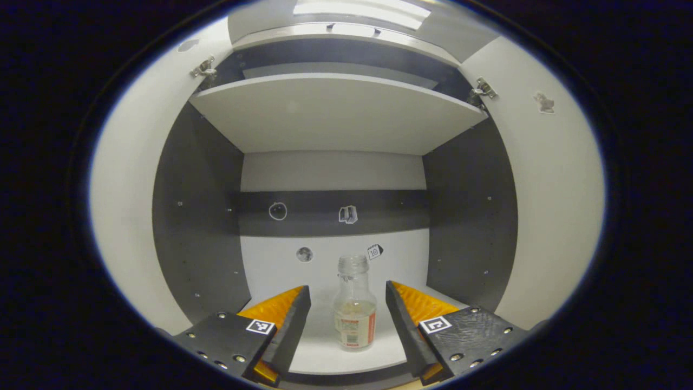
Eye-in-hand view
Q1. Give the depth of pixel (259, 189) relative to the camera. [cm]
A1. I'd say 38.4 cm.

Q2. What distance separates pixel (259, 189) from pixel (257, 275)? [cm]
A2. Close to 25.1 cm.

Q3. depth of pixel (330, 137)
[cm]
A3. Maybe 35.3 cm.

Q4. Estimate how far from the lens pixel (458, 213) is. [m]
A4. It's about 0.331 m away.

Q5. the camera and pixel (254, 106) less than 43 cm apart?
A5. yes

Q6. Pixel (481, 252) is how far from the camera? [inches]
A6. The camera is 9.8 in from pixel (481, 252).

